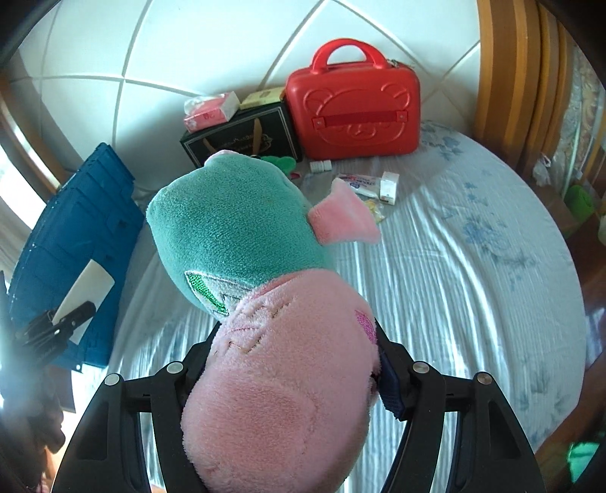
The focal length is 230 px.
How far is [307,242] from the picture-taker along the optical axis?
106mm

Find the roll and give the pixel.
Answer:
(85, 292)

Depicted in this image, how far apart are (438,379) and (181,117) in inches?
30.15

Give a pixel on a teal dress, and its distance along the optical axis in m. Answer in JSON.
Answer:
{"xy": [243, 218], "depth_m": 0.093}

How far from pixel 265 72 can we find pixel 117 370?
835 mm

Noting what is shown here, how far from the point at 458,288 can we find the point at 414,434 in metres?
0.35

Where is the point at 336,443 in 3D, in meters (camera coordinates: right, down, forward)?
(0.012, 0.057, 0.054)

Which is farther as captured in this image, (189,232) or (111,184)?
(111,184)

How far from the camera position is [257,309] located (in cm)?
8.1

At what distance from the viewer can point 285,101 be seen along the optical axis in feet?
1.45

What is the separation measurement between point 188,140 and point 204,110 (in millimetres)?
101

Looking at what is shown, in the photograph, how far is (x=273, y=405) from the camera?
2.13 inches

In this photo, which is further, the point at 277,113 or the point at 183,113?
the point at 183,113

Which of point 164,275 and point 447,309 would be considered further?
point 164,275

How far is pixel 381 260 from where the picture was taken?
1.236ft

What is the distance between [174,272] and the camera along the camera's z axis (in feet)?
0.32

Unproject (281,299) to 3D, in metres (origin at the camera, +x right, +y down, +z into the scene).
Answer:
(-0.006, 0.015, 0.083)

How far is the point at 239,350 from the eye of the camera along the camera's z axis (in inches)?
2.69

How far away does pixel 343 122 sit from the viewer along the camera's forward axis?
0.43m
